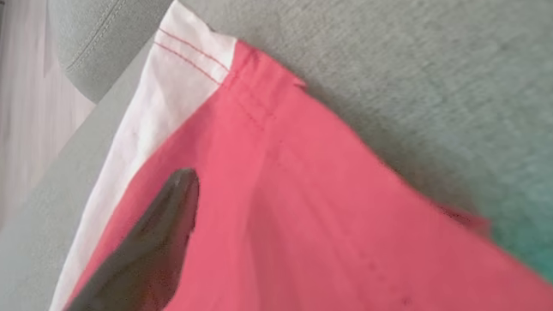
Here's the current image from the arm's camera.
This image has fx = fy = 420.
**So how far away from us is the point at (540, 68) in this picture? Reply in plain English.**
Depth: 6.7 centimetres.

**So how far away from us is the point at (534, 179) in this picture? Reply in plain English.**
Depth: 6.7 centimetres.

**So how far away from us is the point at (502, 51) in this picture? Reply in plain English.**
Depth: 7.2 centimetres.

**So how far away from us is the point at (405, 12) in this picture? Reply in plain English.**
Depth: 8.9 centimetres.

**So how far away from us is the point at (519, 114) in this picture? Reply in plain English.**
Depth: 6.8 centimetres.

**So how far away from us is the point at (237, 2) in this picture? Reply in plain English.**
Depth: 14.5 centimetres.

